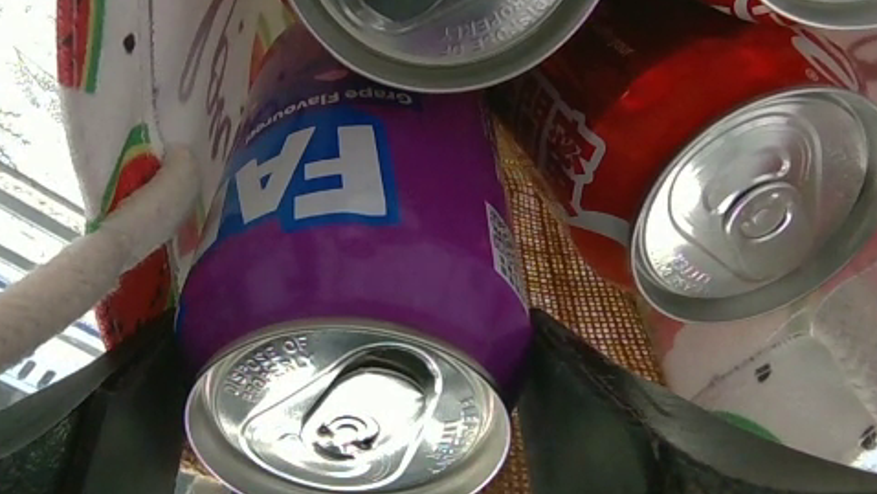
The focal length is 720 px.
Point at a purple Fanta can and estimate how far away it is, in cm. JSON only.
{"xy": [356, 322], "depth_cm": 10.2}
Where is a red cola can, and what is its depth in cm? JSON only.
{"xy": [720, 166], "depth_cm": 13.3}
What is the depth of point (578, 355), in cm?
10.8
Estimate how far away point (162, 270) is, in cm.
13.7
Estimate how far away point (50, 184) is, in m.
0.292
